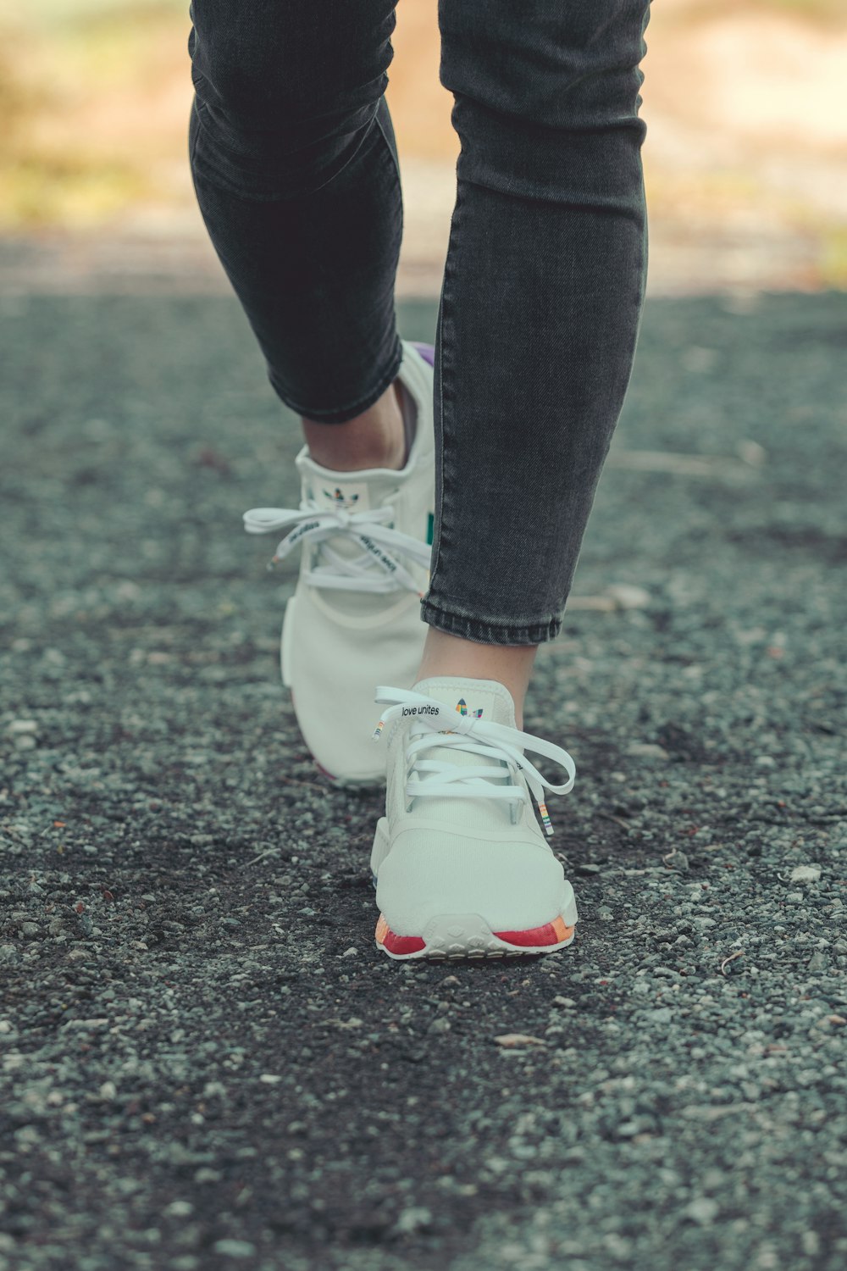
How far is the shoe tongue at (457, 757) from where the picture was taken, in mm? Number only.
1144

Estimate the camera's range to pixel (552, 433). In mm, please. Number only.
1115

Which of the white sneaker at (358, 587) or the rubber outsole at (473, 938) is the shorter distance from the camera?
rubber outsole

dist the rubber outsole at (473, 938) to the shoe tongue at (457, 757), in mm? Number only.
105

